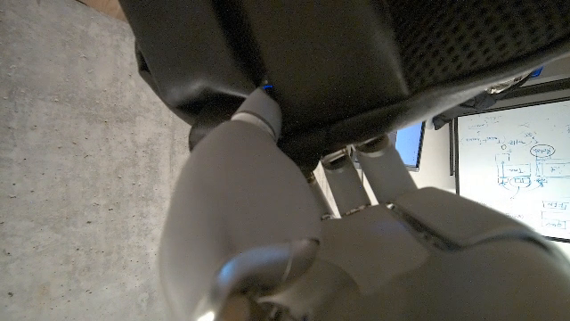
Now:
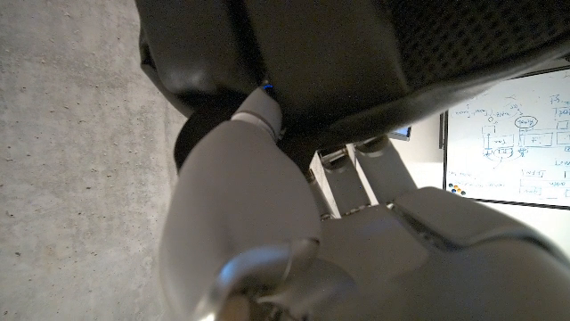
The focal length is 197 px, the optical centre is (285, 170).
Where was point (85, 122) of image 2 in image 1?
[91, 156]
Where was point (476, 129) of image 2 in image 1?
[488, 157]
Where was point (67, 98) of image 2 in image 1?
[76, 134]
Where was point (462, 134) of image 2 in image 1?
[474, 161]
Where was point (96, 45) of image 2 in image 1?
[108, 83]
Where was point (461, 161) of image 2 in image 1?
[475, 190]
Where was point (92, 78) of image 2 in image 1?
[101, 114]
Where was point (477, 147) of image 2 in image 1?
[491, 175]
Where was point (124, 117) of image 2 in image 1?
[130, 149]
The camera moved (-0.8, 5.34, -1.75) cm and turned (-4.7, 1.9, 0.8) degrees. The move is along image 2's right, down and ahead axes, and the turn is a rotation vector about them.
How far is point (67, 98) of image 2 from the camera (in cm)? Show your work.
In image 1: (76, 134)
Lens distortion: small, but non-square pixels can throw off triangulation
Estimated depth ≈ 55.8 cm
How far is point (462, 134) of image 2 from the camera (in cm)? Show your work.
In image 1: (474, 161)
Lens distortion: small
Without the rotation = (474, 161) rotated by (4.7, -1.9, -0.8) degrees = (463, 143)
Parallax in y = 143 - 134 = 9 px, too small to triangulate
Estimated depth ≈ 147.3 cm
